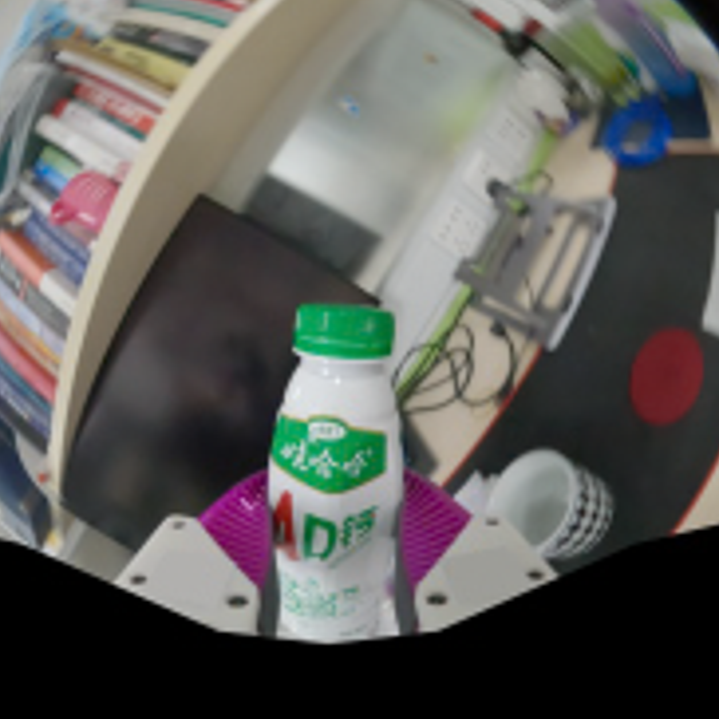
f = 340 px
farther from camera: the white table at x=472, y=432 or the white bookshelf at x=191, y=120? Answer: white table
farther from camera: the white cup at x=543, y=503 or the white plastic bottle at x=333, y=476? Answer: white cup
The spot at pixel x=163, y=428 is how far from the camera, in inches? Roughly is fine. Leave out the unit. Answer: 17
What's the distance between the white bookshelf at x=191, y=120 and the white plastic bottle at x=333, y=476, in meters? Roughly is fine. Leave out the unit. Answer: 0.35
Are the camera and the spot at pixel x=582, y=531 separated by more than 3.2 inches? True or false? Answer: true
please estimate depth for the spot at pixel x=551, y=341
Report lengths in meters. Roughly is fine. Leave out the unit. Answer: 0.37
